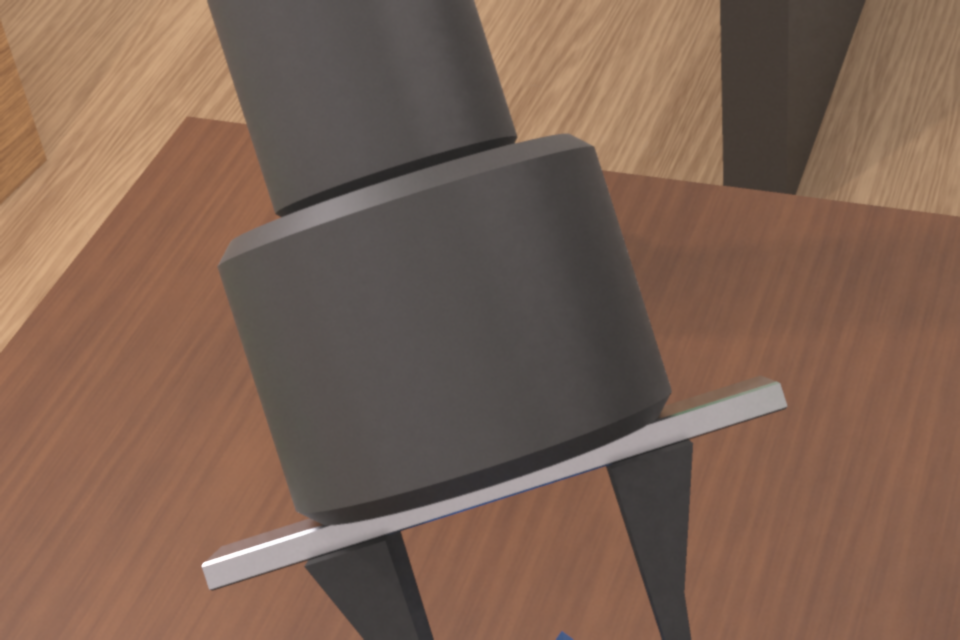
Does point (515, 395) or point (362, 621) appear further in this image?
point (362, 621)

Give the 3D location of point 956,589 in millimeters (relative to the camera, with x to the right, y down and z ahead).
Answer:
(186, 105, 693)

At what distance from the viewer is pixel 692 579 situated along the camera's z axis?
2.332ft

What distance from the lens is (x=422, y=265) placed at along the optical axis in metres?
0.334

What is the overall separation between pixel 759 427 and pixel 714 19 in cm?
165.5

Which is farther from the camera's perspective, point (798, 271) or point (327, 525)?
point (798, 271)

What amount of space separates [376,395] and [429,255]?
0.029 meters

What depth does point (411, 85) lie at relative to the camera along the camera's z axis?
34.9 centimetres

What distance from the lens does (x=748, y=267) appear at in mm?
850

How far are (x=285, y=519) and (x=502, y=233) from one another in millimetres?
442

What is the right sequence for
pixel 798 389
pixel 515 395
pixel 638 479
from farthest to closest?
1. pixel 798 389
2. pixel 638 479
3. pixel 515 395

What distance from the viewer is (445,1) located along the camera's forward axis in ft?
1.171

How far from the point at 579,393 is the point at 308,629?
1.305 ft

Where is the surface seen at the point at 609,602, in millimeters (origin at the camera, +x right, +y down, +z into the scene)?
(52, 112, 707)

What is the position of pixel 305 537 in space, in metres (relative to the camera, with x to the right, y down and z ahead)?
(-0.036, 0.045, 0.365)

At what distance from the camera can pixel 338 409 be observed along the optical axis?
0.342 metres

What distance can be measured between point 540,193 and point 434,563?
40.9 cm

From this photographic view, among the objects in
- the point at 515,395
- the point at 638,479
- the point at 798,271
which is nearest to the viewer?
the point at 515,395

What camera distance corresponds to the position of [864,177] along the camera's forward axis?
2068mm

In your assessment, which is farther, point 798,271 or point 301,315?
point 798,271

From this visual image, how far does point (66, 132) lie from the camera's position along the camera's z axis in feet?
7.593

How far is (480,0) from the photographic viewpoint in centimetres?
245.1

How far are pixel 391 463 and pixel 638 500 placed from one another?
0.054 meters
